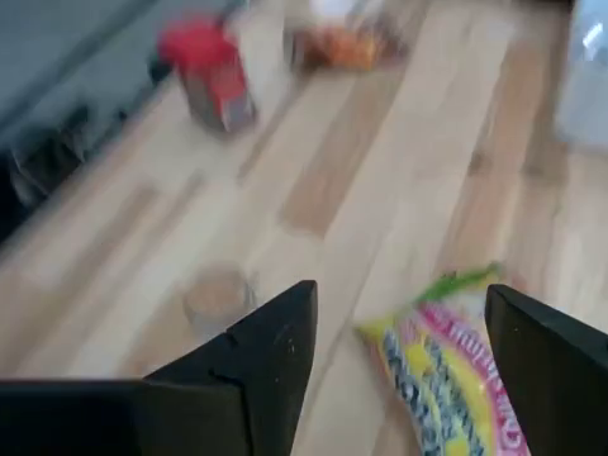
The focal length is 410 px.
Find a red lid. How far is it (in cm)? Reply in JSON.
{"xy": [194, 44], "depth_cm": 33.1}
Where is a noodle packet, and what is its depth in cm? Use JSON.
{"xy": [428, 341], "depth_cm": 23.8}
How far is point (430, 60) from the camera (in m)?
0.440
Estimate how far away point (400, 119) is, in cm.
39.3
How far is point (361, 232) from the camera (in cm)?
32.7
